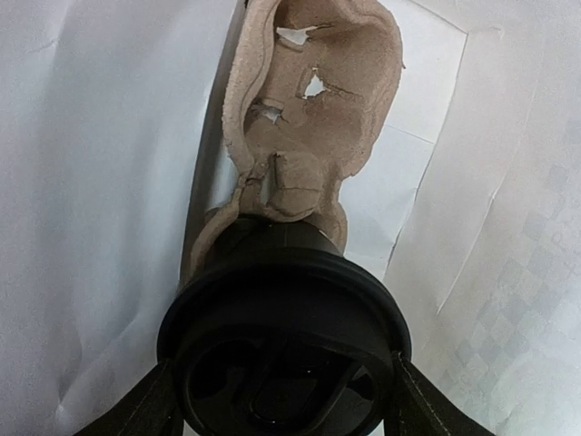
How far apart are the spot at (249,302) and the spot at (401,349) in real space, point to point in cm? Answer in a sentence. A string stretched from the spot at (249,302) to the spot at (401,349) would measure 5.5 cm.
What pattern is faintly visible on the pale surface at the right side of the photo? A faint checkered pattern of small squares is visible there.
Between the takeout coffee near (283,300) and the spot at (390,336), what's the distance in cm? Answer in a sentence. The segment joining the takeout coffee near (283,300) and the spot at (390,336) has a length of 4.2 cm.
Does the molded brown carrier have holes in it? Yes, the molded brown carrier has holes in it.
Distance of the takeout coffee near (283,300) from the lens in cm? Answer in a sentence. The estimated depth of the takeout coffee near (283,300) from the camera is 7.9 cm.
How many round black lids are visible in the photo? One round black lid is visible.
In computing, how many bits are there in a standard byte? Eight bits
